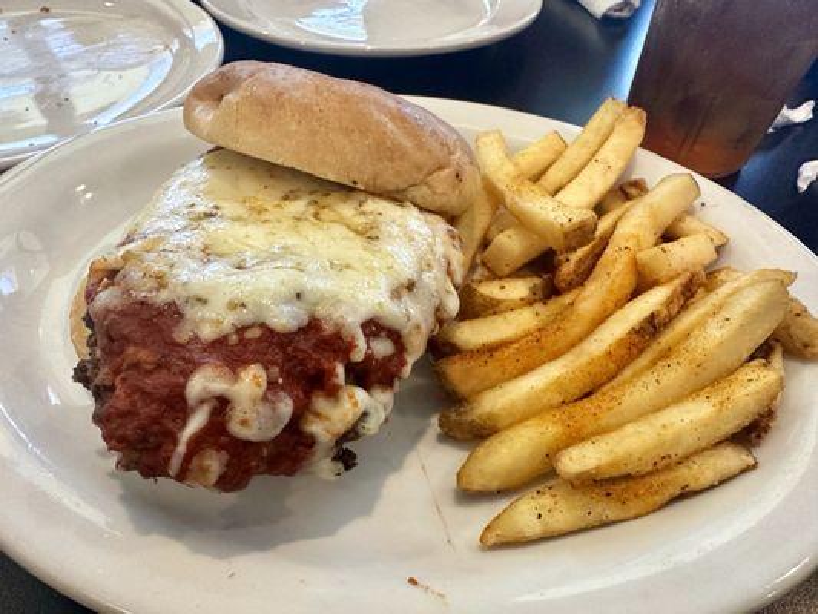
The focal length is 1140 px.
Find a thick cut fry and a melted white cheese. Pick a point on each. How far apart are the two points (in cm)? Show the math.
Thick cut fry: pixel (629, 393), depth ≈ 33.3 cm
Melted white cheese: pixel (284, 283), depth ≈ 31.5 cm
Gap across the image ≈ 10.4 cm
Depth gap = 33.3 - 31.5 = 1.8 cm
Distance = √(gap across the image² + depth gap²) = √(10.4² + 1.8²) = 10.6 cm
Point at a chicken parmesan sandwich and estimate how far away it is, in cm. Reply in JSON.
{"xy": [275, 280], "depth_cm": 31.5}
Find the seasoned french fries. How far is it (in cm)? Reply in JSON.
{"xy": [605, 336], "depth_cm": 34.9}
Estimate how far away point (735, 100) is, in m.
0.478
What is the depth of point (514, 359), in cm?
35.5
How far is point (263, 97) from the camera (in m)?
0.374
